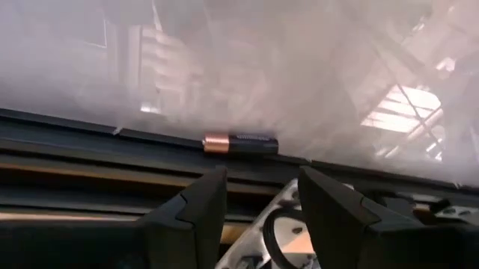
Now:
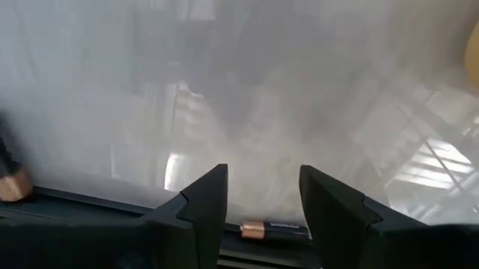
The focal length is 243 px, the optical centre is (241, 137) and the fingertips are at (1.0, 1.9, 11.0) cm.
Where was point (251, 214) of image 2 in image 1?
[213, 125]
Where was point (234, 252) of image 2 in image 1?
[194, 168]
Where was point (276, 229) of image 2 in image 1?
[243, 141]
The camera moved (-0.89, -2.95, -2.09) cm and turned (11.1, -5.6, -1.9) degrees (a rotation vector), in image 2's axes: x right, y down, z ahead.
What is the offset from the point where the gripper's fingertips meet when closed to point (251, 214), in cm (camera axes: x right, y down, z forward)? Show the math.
Match in image 1: (213, 125)
Lens distortion: small
With the camera's turn undone = (213, 125) rotated by (-11.1, 5.6, 1.9) degrees = (236, 172)
Disparity in y = 172 - 214 = -42 px
Pixels from centre = 172 - 137 = 35 px
Depth = (focal length * move down - pixels from centre * move ahead) / disparity = (243 * (-2.95) - 35 * (-2.09)) / (-42) = (-716.85 - (-73.15)) / (-42) = -643.7 / (-42) = 15.3 cm
Right of the camera = (x - centre x) * depth / focal length = (251 - 241) * 15.3 / 243 = 0.6 cm
Down from the camera = (y - centre y) * depth / focal length = (214 - 137) * 15.3 / 243 = 4.8 cm
Offset = (right, down, depth) - fingertips = (0.6, 4.8, 15.3) - (1.0, 1.9, 11.0) = (-0.4, 2.9, 4.3) cm
Would the fingertips close on that exact spot? no
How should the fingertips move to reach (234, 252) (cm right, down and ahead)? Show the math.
Match in image 1: (194, 168)
Lens distortion: small
With the camera's turn undone = (194, 168) rotated by (-11.1, 5.6, 1.9) degrees = (215, 216)
Disparity in y = 216 - 252 = -36 px
Pixels from centre = 216 - 137 = 79 px
Depth = (focal length * move down - pixels from centre * move ahead) / disparity = (243 * (-2.95) - 79 * (-2.09)) / (-36) = (-716.85 - (-165.11)) / (-36) = -551.74 / (-36) = 15.3 cm
Right of the camera: about -0.4 cm
Down from the camera: about 7.4 cm
Offset = (right, down, depth) - fingertips = (-0.4, 7.4, 15.3) - (1.0, 1.9, 11.0) = (-1.4, 5.5, 4.3) cm
Would the fingertips close on that exact spot? no
